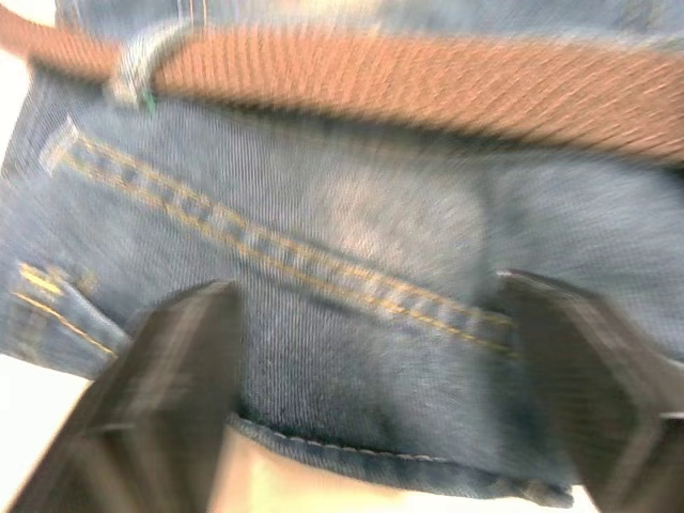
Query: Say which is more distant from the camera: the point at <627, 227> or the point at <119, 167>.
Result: point at <119, 167>
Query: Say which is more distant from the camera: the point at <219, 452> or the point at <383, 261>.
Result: point at <383, 261>
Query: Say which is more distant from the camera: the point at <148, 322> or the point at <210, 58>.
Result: point at <210, 58>
